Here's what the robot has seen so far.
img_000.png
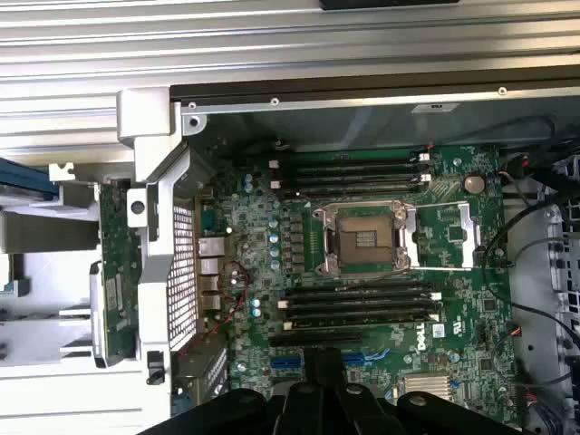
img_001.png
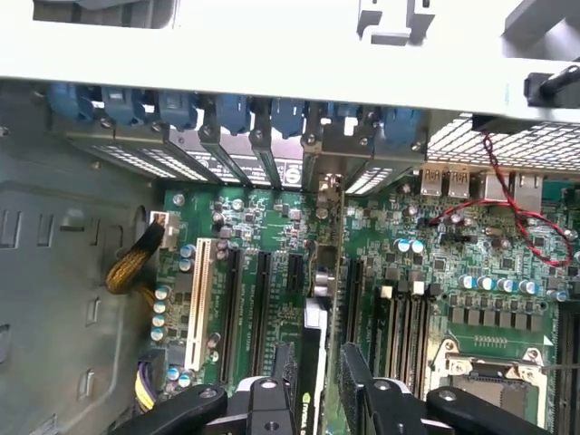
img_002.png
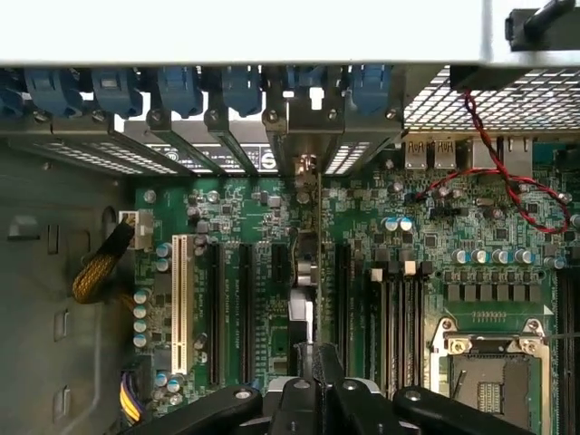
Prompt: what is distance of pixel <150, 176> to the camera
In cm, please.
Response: 23.4

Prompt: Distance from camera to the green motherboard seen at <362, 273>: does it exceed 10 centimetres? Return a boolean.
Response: True

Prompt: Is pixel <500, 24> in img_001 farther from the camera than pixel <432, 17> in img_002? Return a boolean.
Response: True

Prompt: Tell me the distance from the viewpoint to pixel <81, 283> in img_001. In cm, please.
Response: 17.5

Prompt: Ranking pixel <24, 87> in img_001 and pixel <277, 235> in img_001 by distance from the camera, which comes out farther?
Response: pixel <277, 235> in img_001

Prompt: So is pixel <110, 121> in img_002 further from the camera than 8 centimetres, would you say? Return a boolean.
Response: True

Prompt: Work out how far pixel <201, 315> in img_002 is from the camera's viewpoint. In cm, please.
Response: 23.3

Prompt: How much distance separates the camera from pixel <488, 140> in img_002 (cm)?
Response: 11.9

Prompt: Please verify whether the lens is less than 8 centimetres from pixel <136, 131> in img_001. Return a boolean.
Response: False

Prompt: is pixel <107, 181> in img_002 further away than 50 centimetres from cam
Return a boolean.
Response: False

